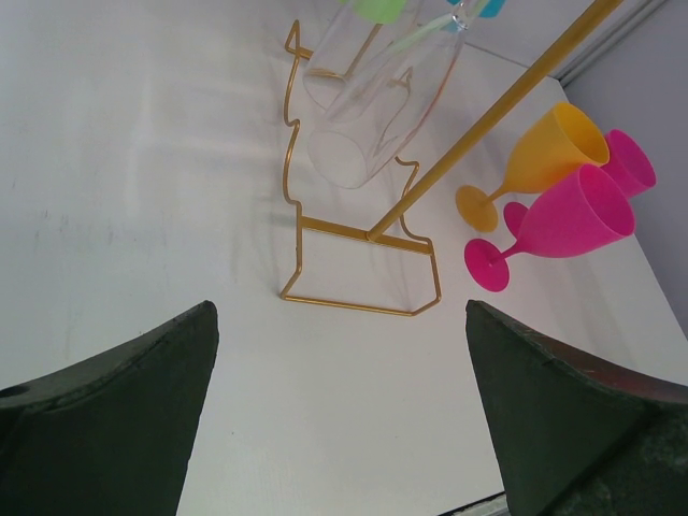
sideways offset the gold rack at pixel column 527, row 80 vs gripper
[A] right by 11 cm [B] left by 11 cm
[A] right by 11 cm

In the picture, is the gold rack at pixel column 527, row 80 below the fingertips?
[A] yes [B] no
[B] no

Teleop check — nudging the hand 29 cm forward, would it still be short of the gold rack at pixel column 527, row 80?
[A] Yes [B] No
[B] No

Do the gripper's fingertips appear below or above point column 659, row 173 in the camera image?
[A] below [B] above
[A] below

